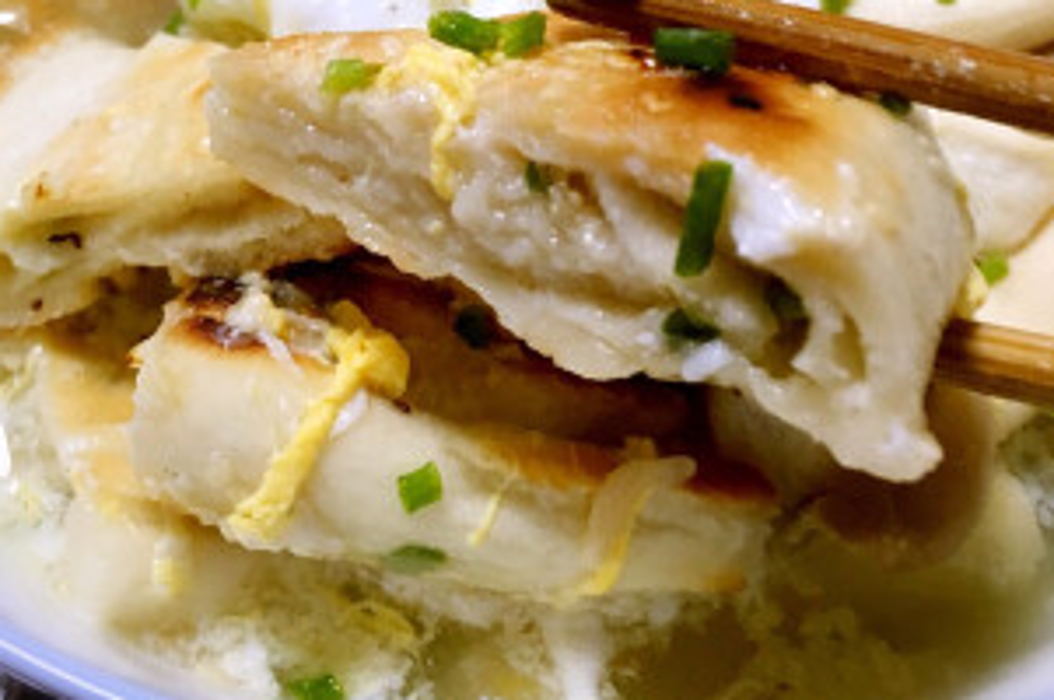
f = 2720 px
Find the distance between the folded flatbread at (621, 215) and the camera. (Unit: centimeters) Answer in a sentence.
Its depth is about 24.3 cm.
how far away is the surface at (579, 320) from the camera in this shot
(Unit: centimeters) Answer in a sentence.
I'd say 24.9 cm.
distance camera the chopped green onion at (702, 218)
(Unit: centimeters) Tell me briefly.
23.5 cm from the camera.
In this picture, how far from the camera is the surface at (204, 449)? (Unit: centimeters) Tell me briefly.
About 26.1 cm.
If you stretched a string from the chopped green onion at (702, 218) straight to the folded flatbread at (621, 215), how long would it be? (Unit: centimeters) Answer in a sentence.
It's about 1.0 cm.
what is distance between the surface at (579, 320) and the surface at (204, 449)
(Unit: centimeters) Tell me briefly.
Around 4.0 cm.
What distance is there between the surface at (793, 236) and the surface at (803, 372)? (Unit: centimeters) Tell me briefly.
Roughly 1.4 cm.
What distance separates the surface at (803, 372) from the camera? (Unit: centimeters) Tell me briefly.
Roughly 23.9 cm.
